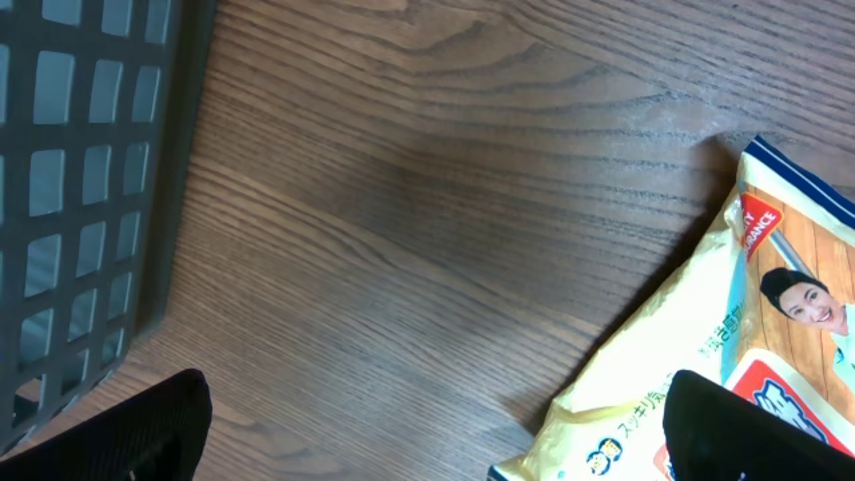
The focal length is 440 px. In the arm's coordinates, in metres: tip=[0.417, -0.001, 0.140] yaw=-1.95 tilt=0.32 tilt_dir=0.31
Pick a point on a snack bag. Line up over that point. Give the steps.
Snack bag: pixel (746, 319)
Where the gripper would land: (484, 248)
Gap right in the picture ~ 0.114 m
Gap up in the picture ~ -0.017 m
Picture right, in the arm's axes = (cos(yaw), sin(yaw)) = (cos(-1.95), sin(-1.95)) = (-0.370, -0.929)
Picture up, in the arm's axes = (-sin(yaw), cos(yaw)) = (0.929, -0.370)
Move = gap right * picture right + gap up * picture up = 0.114 * (-0.370, -0.929) + (-0.017) * (0.929, -0.370) = (-0.058, -0.100) m
Goal = tip + move = (0.417, -0.001) + (-0.058, -0.100) = (0.359, -0.101) m
Distance to move = sqrt((-0.058)**2 + (-0.100)**2) = 0.116 m
Lined up before moving (within 0.02 m)? 0.116 >= 0.02, so no
